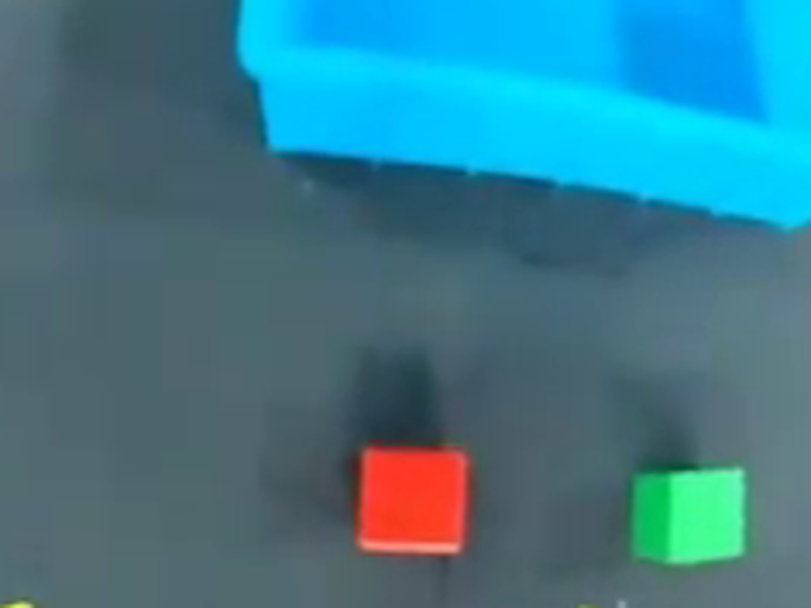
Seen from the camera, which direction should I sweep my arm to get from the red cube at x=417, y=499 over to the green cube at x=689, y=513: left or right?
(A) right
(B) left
(A)
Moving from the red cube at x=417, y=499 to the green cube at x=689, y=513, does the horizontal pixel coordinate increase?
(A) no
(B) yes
(B)
